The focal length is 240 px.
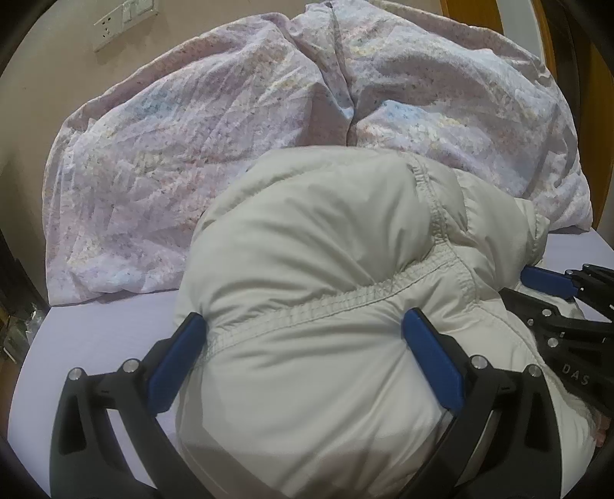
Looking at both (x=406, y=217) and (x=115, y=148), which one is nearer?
(x=406, y=217)

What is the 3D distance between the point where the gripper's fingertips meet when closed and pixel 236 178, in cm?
15.4

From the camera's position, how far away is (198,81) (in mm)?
195

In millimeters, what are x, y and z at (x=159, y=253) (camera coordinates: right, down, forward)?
(-169, 5, 234)

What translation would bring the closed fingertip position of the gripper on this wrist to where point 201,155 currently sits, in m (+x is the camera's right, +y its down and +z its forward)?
(-0.108, -0.132, 0.083)

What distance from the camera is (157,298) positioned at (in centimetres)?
23.5

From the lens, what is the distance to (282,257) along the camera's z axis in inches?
4.04

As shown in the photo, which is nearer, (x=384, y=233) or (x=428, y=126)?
(x=384, y=233)

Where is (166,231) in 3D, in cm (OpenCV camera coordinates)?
(-15.2, -2.0, 22.5)

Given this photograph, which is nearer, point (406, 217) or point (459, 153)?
point (406, 217)

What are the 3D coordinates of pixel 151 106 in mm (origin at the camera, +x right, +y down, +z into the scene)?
(-182, -168, 194)

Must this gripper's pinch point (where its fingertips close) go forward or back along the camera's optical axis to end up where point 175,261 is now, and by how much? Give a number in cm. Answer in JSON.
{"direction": "forward", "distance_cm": 10.3}

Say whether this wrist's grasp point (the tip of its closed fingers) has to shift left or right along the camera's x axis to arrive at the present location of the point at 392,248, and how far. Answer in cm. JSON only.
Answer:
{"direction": "right", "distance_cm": 4.2}

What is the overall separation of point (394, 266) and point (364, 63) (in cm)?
24.6

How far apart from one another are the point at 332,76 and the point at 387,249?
22.9 cm

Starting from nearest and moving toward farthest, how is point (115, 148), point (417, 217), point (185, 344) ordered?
point (185, 344) → point (417, 217) → point (115, 148)

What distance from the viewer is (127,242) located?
229 millimetres

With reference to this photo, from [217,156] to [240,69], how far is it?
0.356ft

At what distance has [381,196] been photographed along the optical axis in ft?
0.366

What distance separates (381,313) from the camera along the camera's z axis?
100mm

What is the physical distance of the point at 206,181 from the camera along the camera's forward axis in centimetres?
21.8

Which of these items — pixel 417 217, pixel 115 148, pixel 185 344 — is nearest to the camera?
pixel 185 344

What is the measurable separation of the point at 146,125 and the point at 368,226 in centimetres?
26.6

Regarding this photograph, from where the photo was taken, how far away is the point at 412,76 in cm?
20.2

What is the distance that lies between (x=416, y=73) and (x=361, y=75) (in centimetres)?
6.9

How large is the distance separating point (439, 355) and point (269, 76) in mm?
283

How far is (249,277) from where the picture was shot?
0.100 metres
